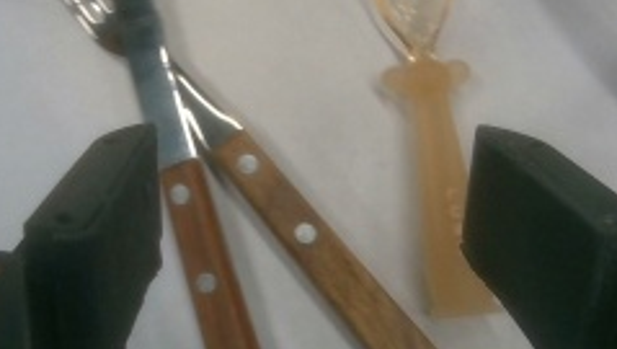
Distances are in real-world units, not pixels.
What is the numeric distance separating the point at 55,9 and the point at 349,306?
0.143 metres

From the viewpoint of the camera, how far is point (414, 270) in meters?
0.179

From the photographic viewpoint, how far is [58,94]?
18.4 cm

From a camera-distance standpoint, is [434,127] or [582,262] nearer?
[582,262]

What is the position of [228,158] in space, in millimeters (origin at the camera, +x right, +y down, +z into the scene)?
(-25, -5, 170)

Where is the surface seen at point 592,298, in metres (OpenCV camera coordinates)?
(0.035, 0.015, 0.074)

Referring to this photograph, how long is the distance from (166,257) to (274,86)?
2.60 inches

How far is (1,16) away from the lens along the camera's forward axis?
0.619 ft

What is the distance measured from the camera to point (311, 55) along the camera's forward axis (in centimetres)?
19.1

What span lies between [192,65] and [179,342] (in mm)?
90

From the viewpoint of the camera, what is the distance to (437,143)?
174 millimetres

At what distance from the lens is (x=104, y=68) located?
7.35 inches

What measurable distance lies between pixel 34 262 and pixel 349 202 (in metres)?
0.124

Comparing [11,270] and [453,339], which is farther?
[453,339]

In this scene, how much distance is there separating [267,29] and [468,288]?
10.5cm

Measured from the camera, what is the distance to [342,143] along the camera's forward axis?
0.186 metres

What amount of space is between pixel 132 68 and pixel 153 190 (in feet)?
0.314

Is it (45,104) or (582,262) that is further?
(45,104)

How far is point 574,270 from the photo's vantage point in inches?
3.03

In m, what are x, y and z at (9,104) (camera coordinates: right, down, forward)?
(-0.103, -0.024, 0.183)

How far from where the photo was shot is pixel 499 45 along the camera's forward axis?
0.638 feet
